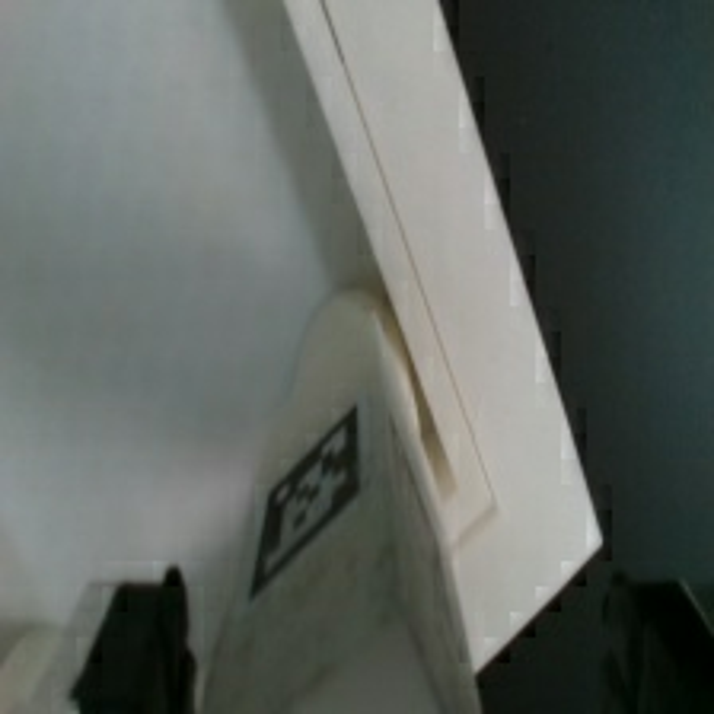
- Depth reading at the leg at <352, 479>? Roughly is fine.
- 3 inches
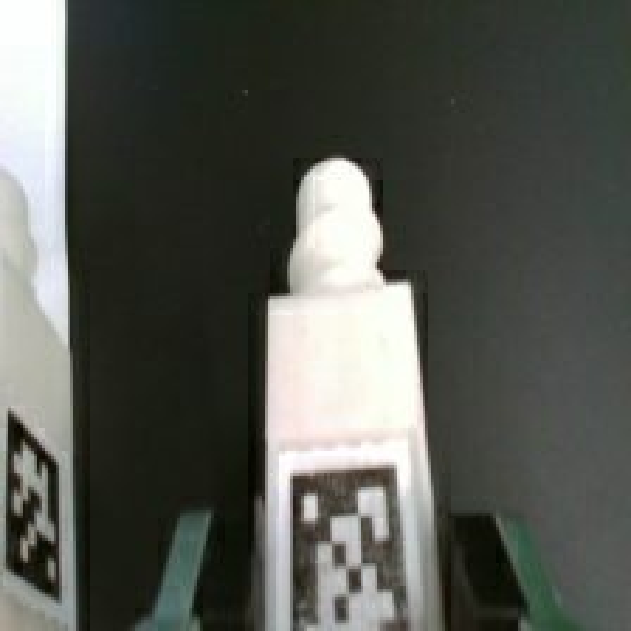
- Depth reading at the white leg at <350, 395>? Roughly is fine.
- 3 inches
